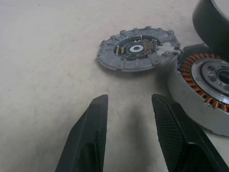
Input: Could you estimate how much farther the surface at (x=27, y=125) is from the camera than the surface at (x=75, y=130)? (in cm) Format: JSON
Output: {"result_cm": 3.8}
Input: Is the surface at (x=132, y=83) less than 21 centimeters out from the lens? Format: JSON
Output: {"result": true}
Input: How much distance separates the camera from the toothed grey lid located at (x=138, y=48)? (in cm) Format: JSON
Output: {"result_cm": 14.7}
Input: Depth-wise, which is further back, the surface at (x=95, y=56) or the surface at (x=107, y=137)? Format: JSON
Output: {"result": "surface at (x=95, y=56)"}
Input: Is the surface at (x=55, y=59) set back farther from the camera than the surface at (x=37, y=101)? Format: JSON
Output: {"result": true}
